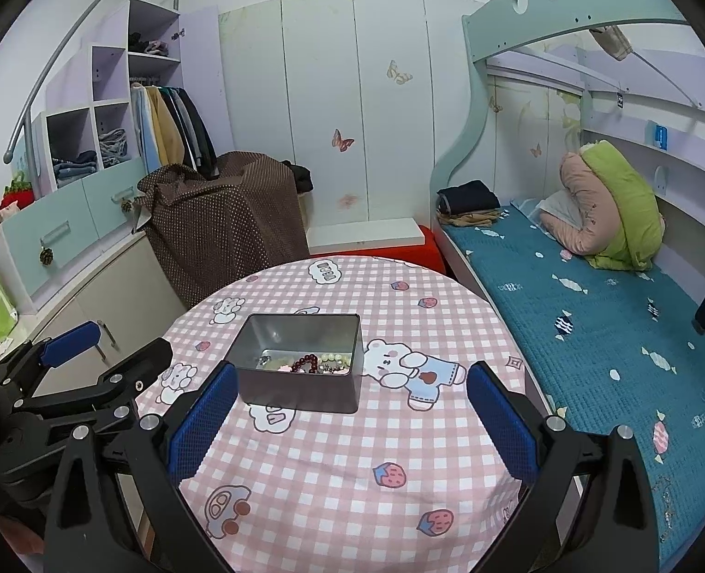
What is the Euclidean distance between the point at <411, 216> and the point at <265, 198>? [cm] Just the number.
97.0
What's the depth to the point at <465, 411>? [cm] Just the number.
27.2
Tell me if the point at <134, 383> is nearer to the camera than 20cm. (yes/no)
Yes.
